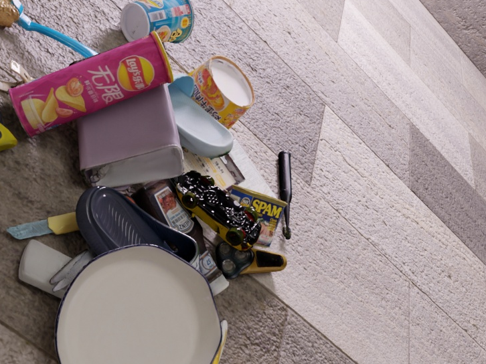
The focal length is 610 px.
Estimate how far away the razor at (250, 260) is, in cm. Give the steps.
Opposite edges: (215, 251), (285, 267)
Real size across the line of sight: about 11.8 cm
Apparent size = sqrt((285 - 215)^2 + (267 - 251)^2) = 72 px
Distance = focal length * real size / apparent size = 610 * 11.8 / 72 = 100.0 cm
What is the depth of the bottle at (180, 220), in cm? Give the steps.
Opposite edges: (144, 185), (228, 285)
Real size across the line of sight: about 19.7 cm
Apparent size = sqrt((228 - 144)^2 + (285 - 185)^2) = 131 px
Distance = focal length * real size / apparent size = 610 * 19.7 / 131 = 91.7 cm
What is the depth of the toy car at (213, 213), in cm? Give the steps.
Opposite edges: (172, 178), (257, 242)
Real size across the line of sight: about 16.2 cm
Apparent size = sqrt((257 - 172)^2 + (242 - 178)^2) = 106 px
Distance = focal length * real size / apparent size = 610 * 16.2 / 106 = 93.2 cm
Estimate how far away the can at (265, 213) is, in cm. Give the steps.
Opposite edges: (227, 190), (283, 212)
Real size across the line of sight: about 9.9 cm
Apparent size = sqrt((283 - 227)^2 + (212 - 190)^2) = 60 px
Distance = focal length * real size / apparent size = 610 * 9.9 / 60 = 100.7 cm
